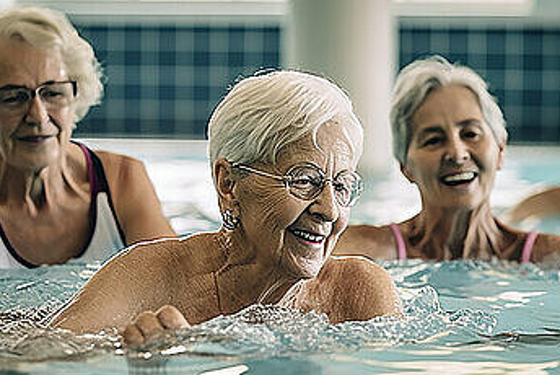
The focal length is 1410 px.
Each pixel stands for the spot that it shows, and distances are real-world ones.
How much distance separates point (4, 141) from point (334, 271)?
5.21 feet

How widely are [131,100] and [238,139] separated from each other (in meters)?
10.9

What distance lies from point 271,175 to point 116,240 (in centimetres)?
184

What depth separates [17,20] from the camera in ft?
15.2

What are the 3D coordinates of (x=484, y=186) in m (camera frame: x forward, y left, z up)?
(4.72, -0.69, 0.00)

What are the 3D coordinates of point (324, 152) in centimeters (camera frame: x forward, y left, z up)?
(305, -10, 8)

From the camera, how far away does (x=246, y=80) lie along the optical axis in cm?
312

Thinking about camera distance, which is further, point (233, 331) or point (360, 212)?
point (360, 212)

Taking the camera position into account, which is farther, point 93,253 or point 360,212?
point 360,212

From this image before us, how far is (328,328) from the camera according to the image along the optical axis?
3362 mm

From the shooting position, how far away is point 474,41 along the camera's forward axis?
13.5m

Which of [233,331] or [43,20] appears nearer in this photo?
[233,331]

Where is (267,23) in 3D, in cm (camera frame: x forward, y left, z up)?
(1374, 12, 160)

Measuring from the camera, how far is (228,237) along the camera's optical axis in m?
3.31

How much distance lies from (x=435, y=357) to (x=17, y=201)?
1.96 metres

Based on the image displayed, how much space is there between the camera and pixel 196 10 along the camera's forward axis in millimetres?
13850

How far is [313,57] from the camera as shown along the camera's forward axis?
33.3ft

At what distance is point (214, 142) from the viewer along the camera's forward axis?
124 inches

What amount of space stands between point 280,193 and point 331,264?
0.47 metres

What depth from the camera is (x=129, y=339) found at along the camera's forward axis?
313cm

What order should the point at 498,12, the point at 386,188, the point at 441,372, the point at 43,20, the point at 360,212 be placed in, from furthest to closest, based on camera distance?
the point at 498,12, the point at 386,188, the point at 360,212, the point at 43,20, the point at 441,372

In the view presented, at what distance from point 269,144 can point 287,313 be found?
0.48 metres

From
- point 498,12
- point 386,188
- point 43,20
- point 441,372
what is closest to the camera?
point 441,372
